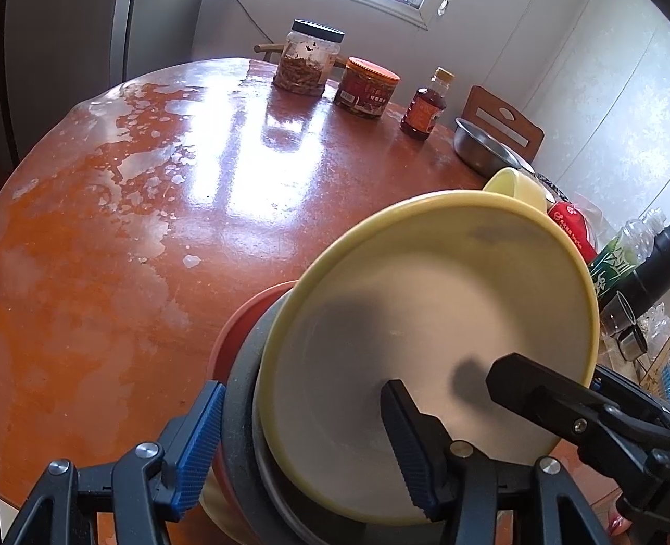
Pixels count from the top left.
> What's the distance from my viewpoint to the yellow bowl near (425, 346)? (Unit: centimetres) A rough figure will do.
12
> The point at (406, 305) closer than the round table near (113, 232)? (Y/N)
Y
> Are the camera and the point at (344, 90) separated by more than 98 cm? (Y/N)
N
